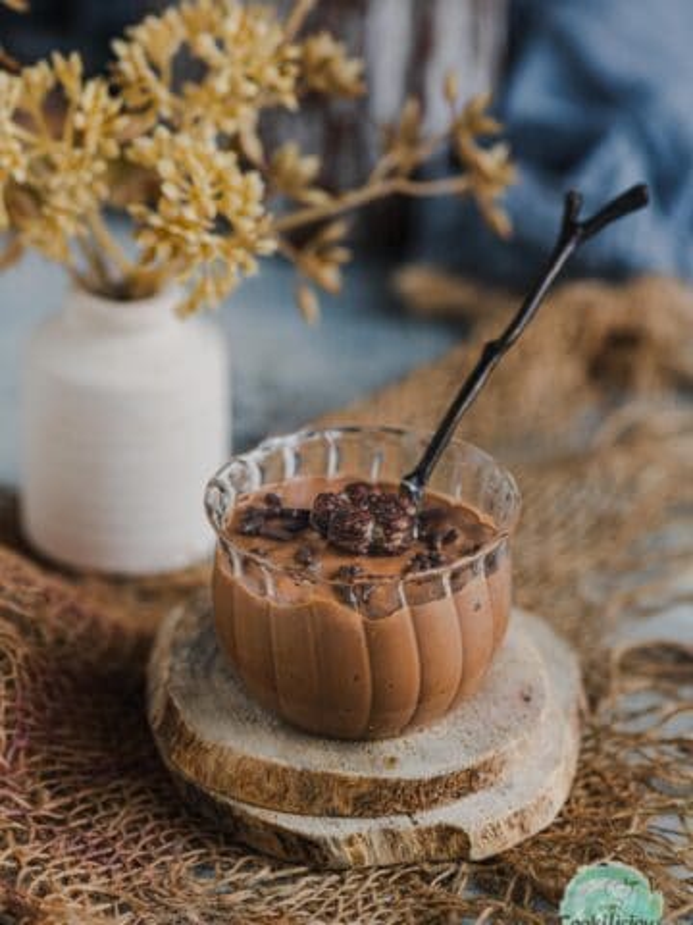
Q1. Roughly how far is the glass jar rim at (339, 432) from the glass jar at (357, 629) in the actual scene? Answer in a sentence.
A1. The distance of the glass jar rim at (339, 432) from the glass jar at (357, 629) is about 107 millimeters.

Q2. Does the chocolate mousse at (360, 602) or the white ceramic vase sit farther from the camera? Answer in a sentence.
A2. Of the pair the chocolate mousse at (360, 602) and the white ceramic vase, the one farther out is the white ceramic vase.

Q3. Quick one: pixel (145, 461) nearer the lens than the black spoon?
A3. Nope

Q4. Compare the depth of the glass jar rim and the glass jar at (357, 629); which is closer to the camera? Answer in a sentence.
A4. Between the glass jar rim and the glass jar at (357, 629), the one closer to the camera is the glass jar.

Q5. Given 400 millimeters, is pixel (174, 671) nearer the camera than that?
A5. Nope

Q6. Tell me which of pixel (74, 326) and pixel (459, 671) is more distant from the lens. Answer in a sentence.
A6. In terms of distance to the camera, between pixel (74, 326) and pixel (459, 671) the larger belongs to pixel (74, 326).

